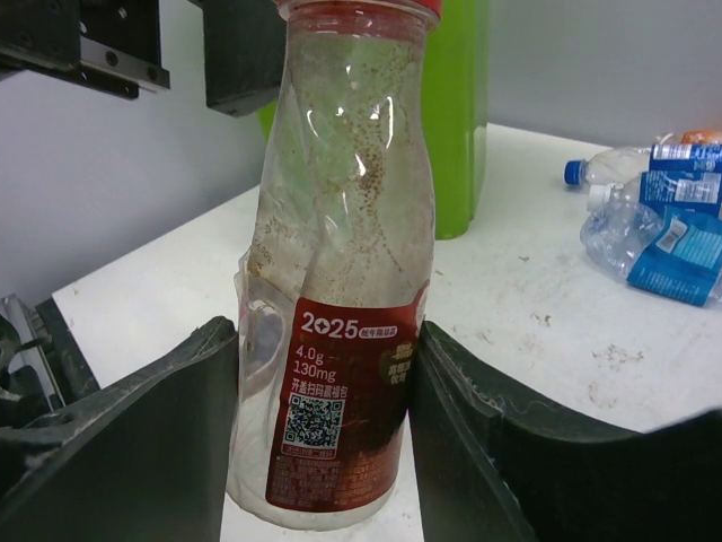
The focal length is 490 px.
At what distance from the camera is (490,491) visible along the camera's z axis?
7.4 centimetres

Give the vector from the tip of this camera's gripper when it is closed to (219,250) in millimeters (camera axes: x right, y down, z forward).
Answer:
(-183, -47, 515)

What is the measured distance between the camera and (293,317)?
0.368 ft

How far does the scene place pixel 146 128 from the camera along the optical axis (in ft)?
2.270

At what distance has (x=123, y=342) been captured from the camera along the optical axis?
1.774 feet

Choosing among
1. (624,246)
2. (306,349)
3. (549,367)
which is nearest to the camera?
(306,349)

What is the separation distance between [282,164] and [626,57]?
677 millimetres

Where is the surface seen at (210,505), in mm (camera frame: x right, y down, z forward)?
(-35, 54, 110)

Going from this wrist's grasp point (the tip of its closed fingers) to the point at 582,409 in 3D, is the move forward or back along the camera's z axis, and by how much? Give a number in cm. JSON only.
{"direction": "forward", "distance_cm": 23.4}

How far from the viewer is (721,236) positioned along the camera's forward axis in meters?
0.461

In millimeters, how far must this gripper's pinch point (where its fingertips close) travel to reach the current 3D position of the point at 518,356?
327

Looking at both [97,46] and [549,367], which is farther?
[549,367]

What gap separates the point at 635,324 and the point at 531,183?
27.5cm

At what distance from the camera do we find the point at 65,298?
0.635 m

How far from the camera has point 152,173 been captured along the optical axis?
0.723 metres

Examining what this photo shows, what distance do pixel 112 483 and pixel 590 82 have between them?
0.769m

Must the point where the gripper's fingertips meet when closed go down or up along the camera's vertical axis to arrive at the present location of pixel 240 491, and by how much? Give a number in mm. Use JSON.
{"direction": "down", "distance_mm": 37}

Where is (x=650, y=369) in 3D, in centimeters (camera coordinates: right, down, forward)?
(23.1, 7.9, 40.2)

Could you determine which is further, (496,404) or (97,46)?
(97,46)

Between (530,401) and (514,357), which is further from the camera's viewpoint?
(514,357)

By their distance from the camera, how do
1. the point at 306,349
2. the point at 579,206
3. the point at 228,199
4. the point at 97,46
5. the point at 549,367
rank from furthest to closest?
the point at 228,199 → the point at 579,206 → the point at 549,367 → the point at 97,46 → the point at 306,349

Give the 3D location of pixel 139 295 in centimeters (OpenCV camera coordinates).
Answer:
(-28.4, 3.1, 61.1)

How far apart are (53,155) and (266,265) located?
0.658 metres

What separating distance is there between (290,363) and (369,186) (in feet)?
0.145

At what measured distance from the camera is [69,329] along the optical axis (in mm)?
580

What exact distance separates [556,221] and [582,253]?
6.5 cm

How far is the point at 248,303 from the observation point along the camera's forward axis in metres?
0.120
